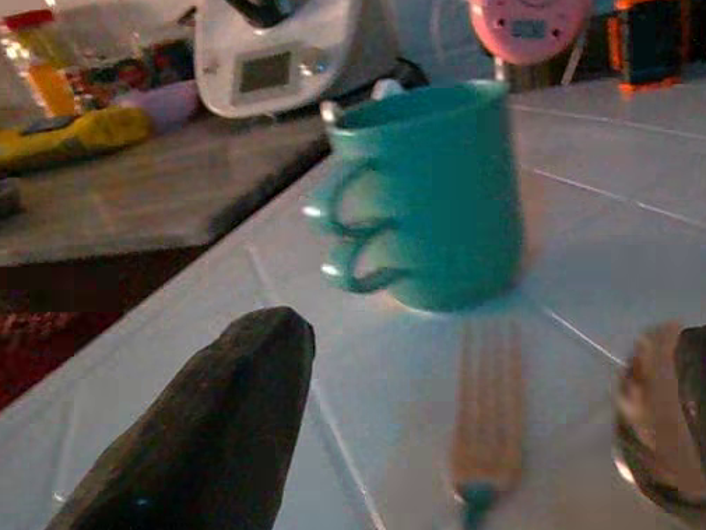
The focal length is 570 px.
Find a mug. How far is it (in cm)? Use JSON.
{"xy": [421, 179], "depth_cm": 21.3}
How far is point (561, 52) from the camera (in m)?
0.601
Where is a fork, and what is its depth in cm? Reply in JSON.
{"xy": [485, 452], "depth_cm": 17.7}
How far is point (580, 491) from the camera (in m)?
0.155
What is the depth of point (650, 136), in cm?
40.1
